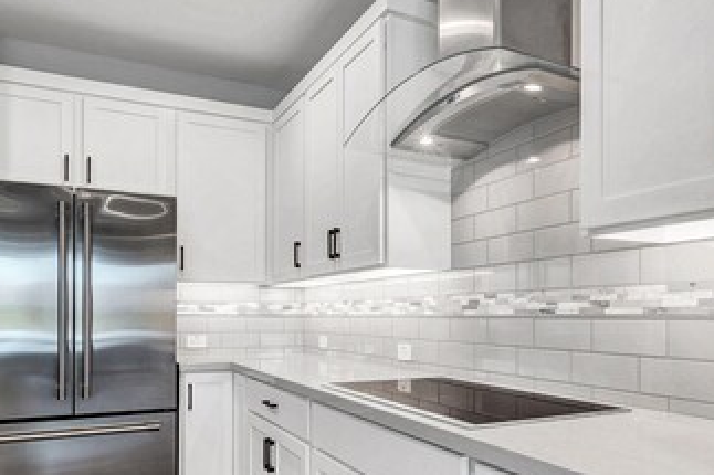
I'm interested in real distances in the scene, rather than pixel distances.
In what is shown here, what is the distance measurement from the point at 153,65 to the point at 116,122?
626mm

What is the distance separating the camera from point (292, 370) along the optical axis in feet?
8.53

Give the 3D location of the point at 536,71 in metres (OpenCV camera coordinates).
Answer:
(0.47, -0.41, 1.55)

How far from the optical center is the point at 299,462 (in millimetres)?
2110

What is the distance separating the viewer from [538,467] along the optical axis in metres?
0.97

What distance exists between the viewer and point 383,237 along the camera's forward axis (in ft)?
7.61

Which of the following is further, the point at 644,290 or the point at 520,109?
the point at 520,109

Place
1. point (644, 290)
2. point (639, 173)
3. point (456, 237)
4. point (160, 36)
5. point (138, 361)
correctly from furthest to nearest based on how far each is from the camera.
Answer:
point (160, 36) > point (138, 361) > point (456, 237) > point (644, 290) > point (639, 173)

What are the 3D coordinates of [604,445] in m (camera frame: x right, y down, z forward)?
(0.49, 0.41, 1.07)

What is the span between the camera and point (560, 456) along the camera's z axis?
0.98 m

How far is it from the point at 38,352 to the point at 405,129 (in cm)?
197

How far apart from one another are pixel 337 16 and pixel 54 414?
2380 mm

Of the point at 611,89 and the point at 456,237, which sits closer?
the point at 611,89

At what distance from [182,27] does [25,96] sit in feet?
2.86

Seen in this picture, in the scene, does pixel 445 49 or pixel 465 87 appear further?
pixel 445 49

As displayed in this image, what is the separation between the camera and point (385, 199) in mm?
2344

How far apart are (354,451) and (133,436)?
1611 millimetres

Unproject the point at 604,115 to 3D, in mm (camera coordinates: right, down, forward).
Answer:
(558, -263, 1324)

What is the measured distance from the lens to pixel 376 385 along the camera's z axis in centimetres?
195

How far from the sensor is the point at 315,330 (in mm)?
3710

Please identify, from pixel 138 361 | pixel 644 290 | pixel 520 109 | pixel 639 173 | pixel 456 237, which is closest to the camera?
pixel 639 173

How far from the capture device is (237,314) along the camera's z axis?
149 inches

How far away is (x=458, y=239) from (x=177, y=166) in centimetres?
186
